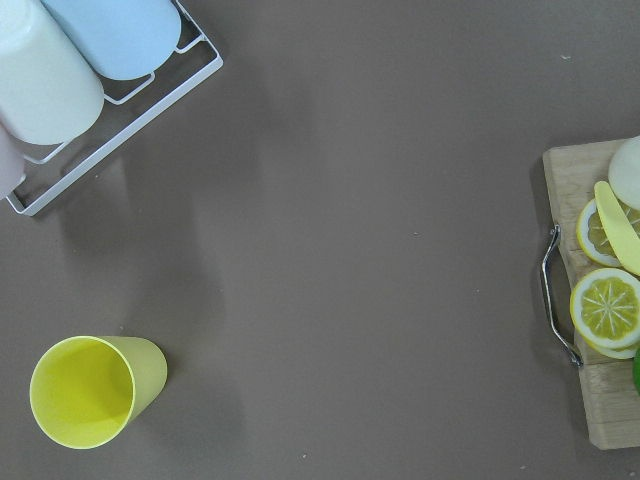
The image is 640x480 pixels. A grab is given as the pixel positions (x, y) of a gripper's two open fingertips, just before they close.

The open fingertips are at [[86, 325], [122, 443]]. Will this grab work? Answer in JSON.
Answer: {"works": true}

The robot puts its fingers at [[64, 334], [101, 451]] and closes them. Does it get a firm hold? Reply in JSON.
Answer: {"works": true}

